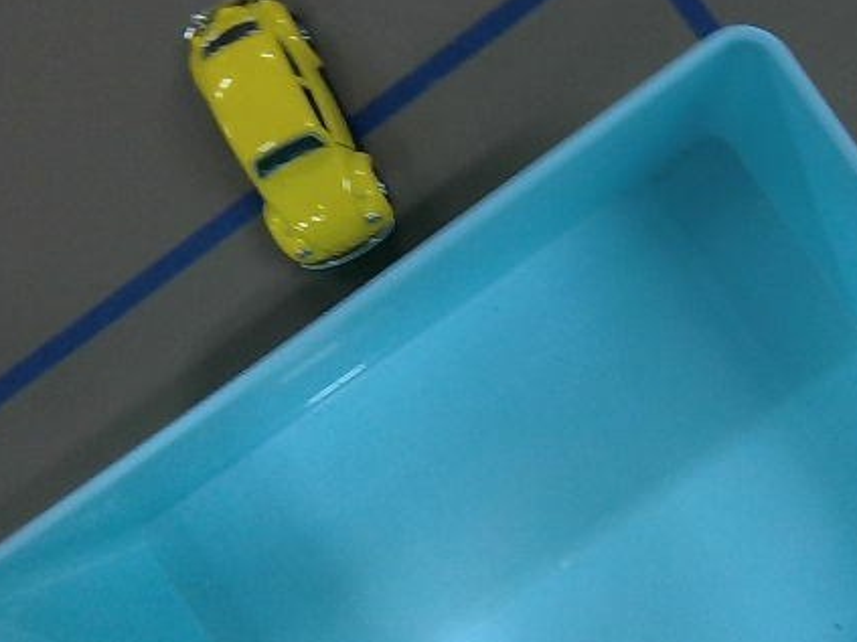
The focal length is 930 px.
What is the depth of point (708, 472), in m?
0.384
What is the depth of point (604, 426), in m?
0.386
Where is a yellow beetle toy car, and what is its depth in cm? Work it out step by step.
Position in the image: (254, 63)
Edges: (224, 2), (351, 257)
Span in the image = sqrt((351 - 224)^2 + (257 - 2)^2) = 285 px
True span ≈ 11.4 cm
Distance = focal length * true span / span in the image = 930 * 11.4 / 285 = 37.2 cm
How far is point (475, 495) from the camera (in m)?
0.392
